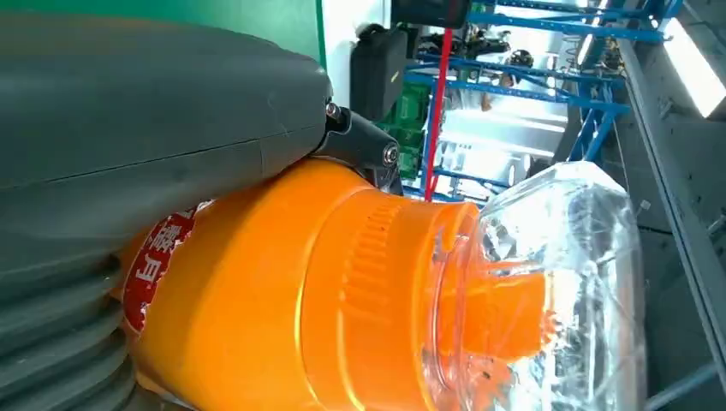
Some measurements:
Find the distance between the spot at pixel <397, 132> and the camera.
281.1cm
